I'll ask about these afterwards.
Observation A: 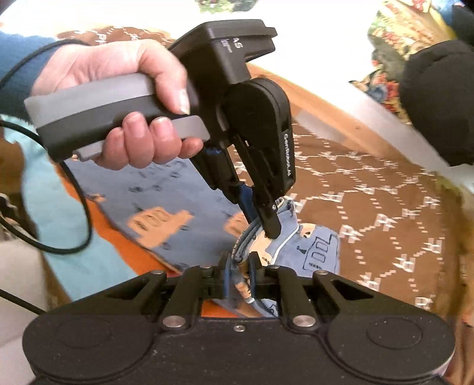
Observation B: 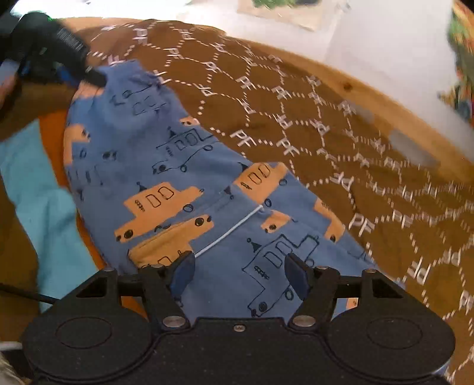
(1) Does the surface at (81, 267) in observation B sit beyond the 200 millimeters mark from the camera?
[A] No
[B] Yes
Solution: [A]
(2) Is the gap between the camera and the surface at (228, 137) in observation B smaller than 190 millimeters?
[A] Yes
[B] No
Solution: [B]
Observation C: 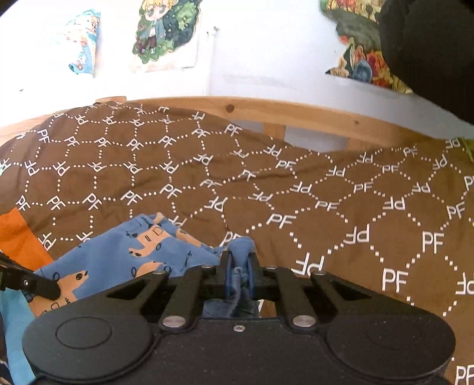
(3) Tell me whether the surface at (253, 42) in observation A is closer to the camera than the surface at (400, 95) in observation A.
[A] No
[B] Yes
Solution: [B]
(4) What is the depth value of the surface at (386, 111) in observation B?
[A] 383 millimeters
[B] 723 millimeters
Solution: [A]
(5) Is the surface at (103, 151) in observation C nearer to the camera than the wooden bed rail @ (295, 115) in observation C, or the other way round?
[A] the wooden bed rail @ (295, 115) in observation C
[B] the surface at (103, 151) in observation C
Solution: [B]
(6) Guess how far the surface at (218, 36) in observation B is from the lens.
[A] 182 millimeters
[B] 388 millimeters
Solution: [B]
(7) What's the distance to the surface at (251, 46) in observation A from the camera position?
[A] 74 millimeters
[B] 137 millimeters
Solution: [B]
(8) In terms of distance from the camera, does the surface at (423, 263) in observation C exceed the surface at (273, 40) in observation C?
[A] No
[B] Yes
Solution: [A]
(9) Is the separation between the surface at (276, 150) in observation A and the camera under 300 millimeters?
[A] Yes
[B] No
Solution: [A]
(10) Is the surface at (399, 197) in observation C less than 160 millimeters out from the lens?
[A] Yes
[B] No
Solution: [B]
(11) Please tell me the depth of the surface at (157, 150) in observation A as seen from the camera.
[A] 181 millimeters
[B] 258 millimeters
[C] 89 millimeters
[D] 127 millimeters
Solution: [D]
